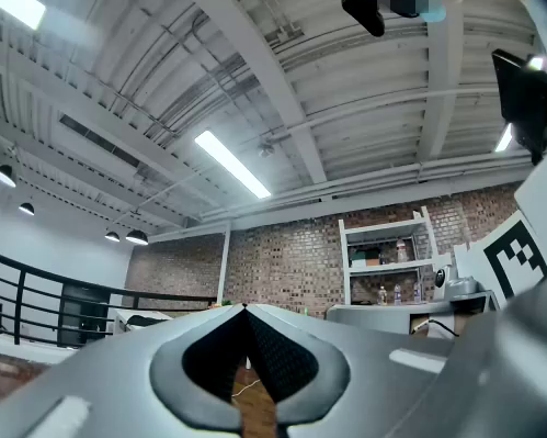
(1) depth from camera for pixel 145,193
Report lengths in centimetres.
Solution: 309.8 centimetres.
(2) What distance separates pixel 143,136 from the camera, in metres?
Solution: 1.709 metres.
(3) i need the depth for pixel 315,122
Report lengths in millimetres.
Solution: 1407 millimetres.
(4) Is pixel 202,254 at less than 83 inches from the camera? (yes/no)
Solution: No.
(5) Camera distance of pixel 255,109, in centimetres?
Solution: 166.8 centimetres.
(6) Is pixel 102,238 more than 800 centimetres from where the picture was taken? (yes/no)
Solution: No.
